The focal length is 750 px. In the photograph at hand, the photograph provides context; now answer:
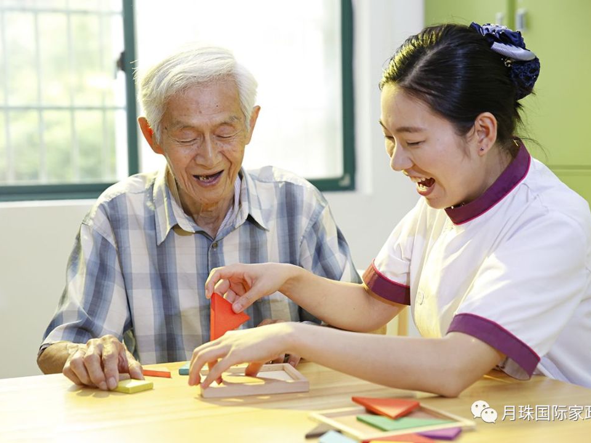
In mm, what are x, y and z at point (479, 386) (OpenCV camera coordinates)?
(332, 298, 1359)

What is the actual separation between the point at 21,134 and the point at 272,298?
1.69 meters

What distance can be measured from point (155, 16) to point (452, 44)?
6.86ft

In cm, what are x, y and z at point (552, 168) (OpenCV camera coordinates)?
(98, -20, 288)

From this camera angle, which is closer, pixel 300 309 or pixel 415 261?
pixel 415 261

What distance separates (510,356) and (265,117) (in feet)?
7.82

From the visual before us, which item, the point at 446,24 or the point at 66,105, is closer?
the point at 446,24

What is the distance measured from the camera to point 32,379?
1.45 m

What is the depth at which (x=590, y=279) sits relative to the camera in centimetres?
142

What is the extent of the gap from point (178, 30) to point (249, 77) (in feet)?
5.02

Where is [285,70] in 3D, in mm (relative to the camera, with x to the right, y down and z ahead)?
(-45, -707, 3510)

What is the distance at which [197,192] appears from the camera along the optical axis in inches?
75.0

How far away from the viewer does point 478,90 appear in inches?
56.8

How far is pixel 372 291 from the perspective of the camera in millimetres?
1769

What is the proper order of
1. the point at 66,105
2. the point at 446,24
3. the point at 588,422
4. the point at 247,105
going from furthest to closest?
the point at 66,105 → the point at 247,105 → the point at 446,24 → the point at 588,422

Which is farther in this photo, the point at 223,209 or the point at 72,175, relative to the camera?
the point at 72,175

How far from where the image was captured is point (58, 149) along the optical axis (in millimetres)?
3195

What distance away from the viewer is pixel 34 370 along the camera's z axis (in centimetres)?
302

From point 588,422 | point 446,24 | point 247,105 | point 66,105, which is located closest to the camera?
point 588,422

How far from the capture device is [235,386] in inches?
52.2

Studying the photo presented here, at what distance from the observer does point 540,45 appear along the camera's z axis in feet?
9.48

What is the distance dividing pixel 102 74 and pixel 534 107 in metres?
1.79

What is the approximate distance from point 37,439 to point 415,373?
61 centimetres
